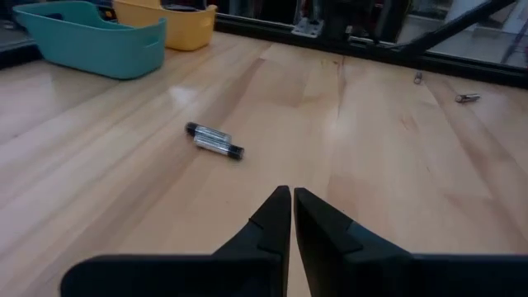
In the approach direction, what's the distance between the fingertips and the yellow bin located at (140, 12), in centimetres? Around 35.1 cm to go.
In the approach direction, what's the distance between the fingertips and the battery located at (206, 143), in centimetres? Around 12.1 cm to go.
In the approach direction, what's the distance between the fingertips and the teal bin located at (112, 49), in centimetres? Around 21.5 cm to go.
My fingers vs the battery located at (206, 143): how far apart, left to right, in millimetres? Around 61 mm to the left.
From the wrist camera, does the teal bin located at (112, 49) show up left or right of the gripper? Left, judging by the image.
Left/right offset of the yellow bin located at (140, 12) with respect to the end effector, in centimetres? Roughly 20.1 cm to the left.
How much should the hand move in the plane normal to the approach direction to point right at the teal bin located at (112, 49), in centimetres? Move 17.9 cm to the left and 6.1 cm up.
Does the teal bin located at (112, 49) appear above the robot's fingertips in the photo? Yes.
